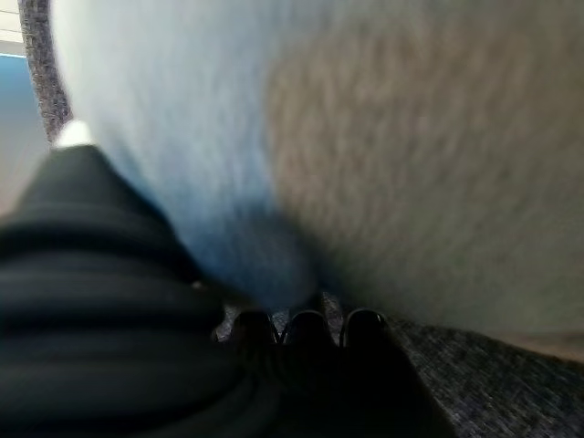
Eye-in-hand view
[INFO] pixel (33,145) depth (from camera): 49.3 cm.
